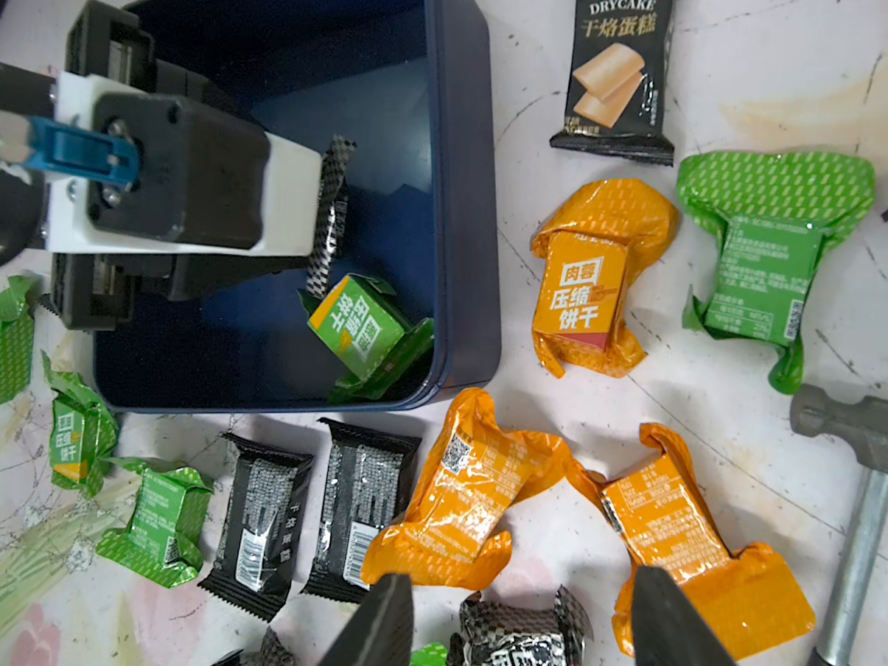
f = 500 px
1. When the green packet at (158, 544) and the black packet at (614, 105) are slid together sideways, which edge of the black packet at (614, 105) makes contact, left or right? Return JSON.
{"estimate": "left"}
2. Suppose the robot wants the green packet at (158, 544) to leave its view as fast as possible. Should it rotate the camera right or left? Return JSON.
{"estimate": "right"}
3. If paint floods the photo upward from the bottom, does the black packet at (614, 105) stay clear of it longer than the orange packet at (487, 467)? Return JSON.
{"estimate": "yes"}
